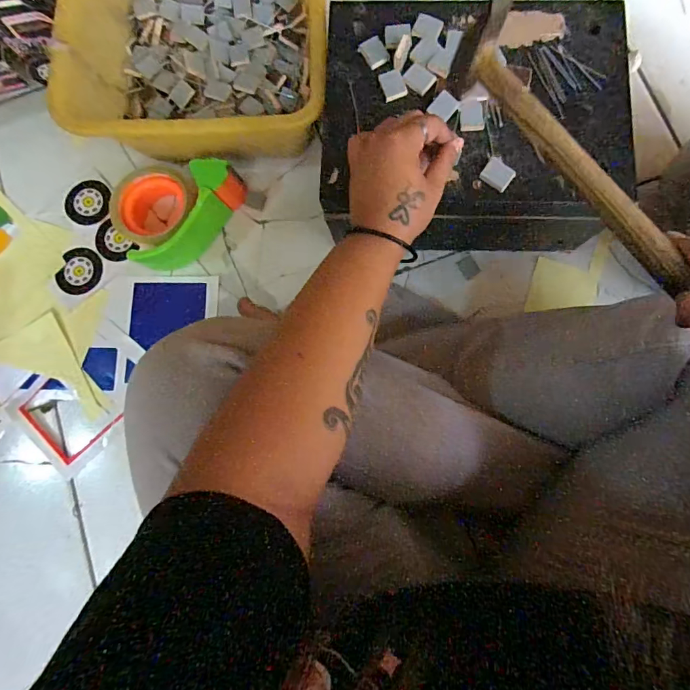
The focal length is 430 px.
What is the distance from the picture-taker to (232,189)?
19.45 inches

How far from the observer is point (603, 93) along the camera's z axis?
35.3cm

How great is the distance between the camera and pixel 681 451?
0.961ft

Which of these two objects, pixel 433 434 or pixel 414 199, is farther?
pixel 433 434

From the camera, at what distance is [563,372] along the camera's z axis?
0.355 meters

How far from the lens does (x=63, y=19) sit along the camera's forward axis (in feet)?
1.430

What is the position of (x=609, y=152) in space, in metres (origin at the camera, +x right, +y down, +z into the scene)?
(0.231, -0.168, 0.347)

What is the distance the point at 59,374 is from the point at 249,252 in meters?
0.263

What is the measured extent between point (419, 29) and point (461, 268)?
0.796 feet

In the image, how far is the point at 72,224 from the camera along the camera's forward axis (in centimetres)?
54.1

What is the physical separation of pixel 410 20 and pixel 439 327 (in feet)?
0.948

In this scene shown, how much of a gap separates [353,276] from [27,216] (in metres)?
0.482

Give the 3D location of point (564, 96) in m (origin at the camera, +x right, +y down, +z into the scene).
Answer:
(0.198, -0.224, 0.357)

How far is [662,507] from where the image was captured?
29.9 centimetres

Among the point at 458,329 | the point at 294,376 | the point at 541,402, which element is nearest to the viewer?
the point at 294,376

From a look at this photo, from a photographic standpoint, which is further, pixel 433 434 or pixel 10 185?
pixel 10 185

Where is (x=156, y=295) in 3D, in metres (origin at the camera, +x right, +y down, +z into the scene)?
(-0.225, -0.063, 0.533)

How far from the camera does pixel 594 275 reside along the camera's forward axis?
1.541ft

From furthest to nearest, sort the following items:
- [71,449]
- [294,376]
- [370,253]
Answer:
1. [71,449]
2. [370,253]
3. [294,376]

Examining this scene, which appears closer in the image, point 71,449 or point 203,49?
point 203,49

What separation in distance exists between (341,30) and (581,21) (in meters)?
0.224

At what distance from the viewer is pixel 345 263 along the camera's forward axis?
0.305 m

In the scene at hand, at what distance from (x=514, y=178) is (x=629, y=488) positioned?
10.30 inches
